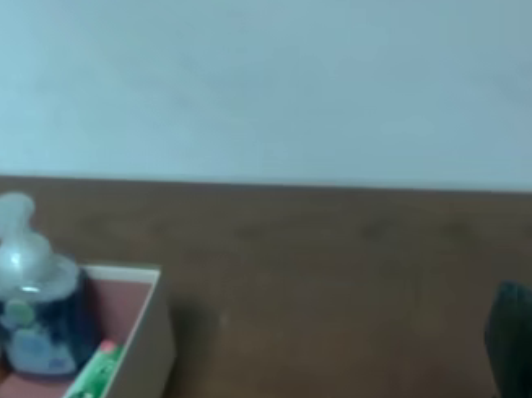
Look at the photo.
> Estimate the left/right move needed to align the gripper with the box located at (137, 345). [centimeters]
Left 6.2 cm.
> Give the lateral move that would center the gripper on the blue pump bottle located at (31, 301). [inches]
Left 5.7 in.
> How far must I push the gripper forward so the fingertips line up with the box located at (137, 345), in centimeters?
19.2 cm.
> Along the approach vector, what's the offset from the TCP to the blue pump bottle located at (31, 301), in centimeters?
22.4 cm.
